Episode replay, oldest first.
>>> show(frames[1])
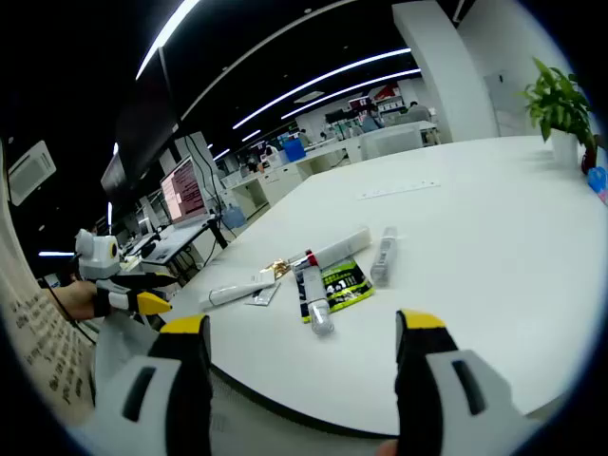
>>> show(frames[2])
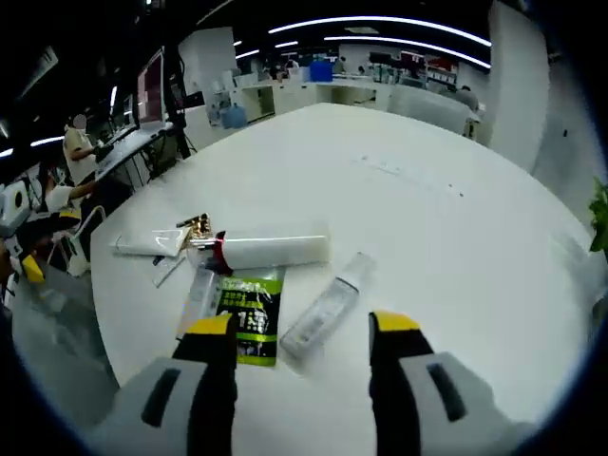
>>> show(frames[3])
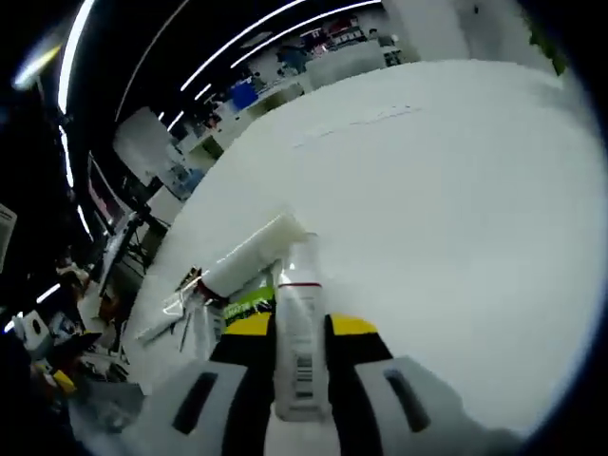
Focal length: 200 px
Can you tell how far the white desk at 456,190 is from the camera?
14.9 cm
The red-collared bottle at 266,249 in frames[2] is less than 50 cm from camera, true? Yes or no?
Yes
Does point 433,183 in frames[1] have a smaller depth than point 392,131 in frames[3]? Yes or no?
No
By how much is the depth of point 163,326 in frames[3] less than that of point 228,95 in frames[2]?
284.4 cm
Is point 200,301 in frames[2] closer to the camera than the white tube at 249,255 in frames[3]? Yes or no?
Yes
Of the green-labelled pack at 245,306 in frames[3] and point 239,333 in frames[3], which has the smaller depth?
Point 239,333 in frames[3]
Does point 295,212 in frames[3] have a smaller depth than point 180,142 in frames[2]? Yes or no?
Yes
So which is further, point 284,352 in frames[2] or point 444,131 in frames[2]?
Point 444,131 in frames[2]
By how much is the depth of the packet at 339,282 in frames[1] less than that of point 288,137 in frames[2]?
22.2 cm
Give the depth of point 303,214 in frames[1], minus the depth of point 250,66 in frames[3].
-321.9 cm
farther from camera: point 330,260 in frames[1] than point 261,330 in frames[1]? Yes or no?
Yes
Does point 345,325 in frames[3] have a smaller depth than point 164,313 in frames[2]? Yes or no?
Yes
